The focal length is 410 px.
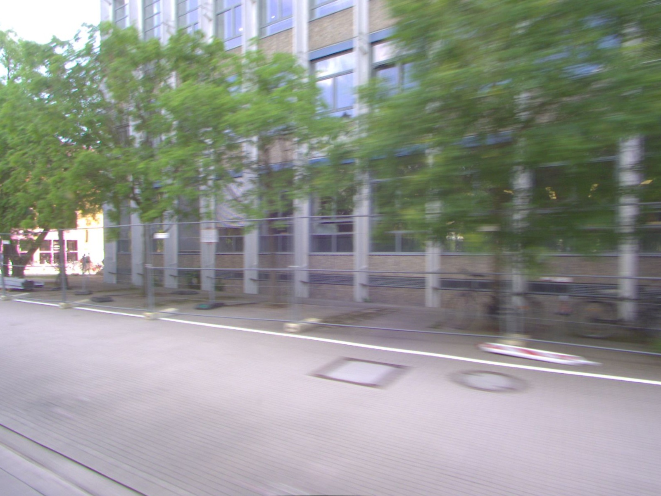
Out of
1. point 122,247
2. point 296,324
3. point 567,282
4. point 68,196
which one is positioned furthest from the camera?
point 122,247

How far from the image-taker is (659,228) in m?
11.3

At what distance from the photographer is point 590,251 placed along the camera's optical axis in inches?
211

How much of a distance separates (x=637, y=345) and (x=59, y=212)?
47.4 feet

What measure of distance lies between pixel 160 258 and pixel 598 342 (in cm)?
2012

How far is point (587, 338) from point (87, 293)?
547 inches

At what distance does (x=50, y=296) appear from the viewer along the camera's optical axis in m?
12.3

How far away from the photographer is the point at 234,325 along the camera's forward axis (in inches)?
302

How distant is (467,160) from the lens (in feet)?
17.6

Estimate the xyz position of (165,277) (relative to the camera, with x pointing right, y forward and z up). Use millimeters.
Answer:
(-8347, 20333, -1419)

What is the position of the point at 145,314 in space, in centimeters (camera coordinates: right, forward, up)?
(-394, 852, -136)

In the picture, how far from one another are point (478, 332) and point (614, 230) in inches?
108

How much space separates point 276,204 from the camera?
9014 millimetres

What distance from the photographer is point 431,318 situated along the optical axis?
28.9ft

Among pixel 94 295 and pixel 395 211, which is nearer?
pixel 395 211

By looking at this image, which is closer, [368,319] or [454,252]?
[368,319]

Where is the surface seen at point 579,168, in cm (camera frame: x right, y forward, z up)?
(315, 524, 96)

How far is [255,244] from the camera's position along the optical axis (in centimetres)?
1818

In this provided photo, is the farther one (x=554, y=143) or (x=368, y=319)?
(x=368, y=319)

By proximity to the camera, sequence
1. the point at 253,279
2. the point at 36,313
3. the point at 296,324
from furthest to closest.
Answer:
the point at 253,279
the point at 36,313
the point at 296,324

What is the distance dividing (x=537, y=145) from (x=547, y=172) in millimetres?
1163

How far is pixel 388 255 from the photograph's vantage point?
14935 millimetres

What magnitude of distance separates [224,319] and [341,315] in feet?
8.21
